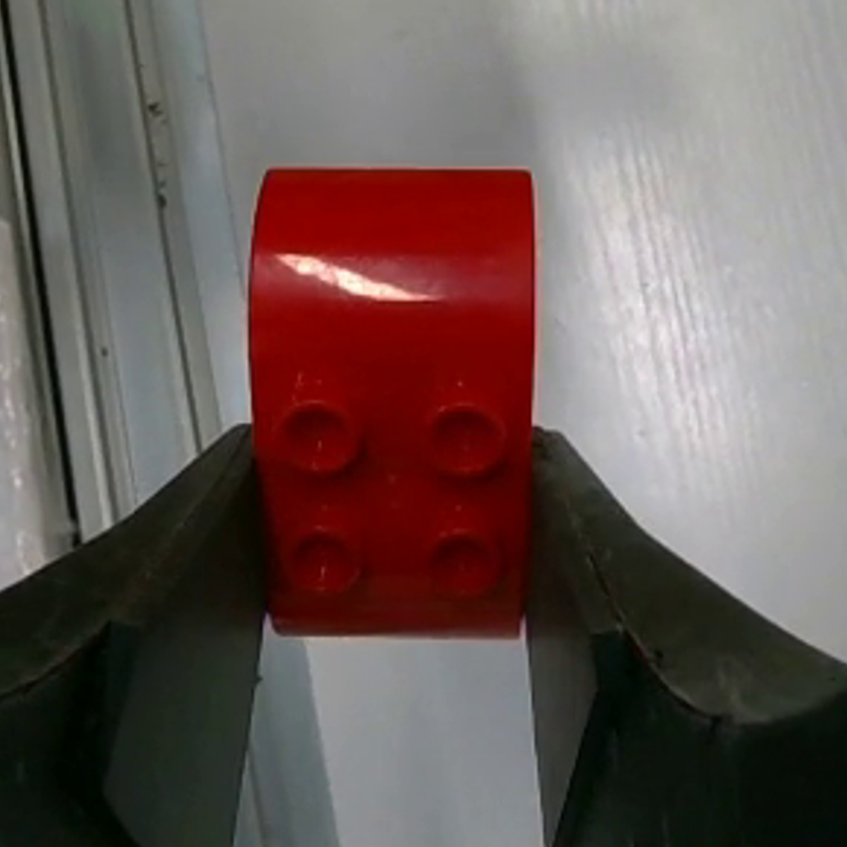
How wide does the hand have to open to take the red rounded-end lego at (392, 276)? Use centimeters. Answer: 3.1
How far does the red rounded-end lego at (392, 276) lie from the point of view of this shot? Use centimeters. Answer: 12.4
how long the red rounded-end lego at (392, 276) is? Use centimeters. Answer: 5.5
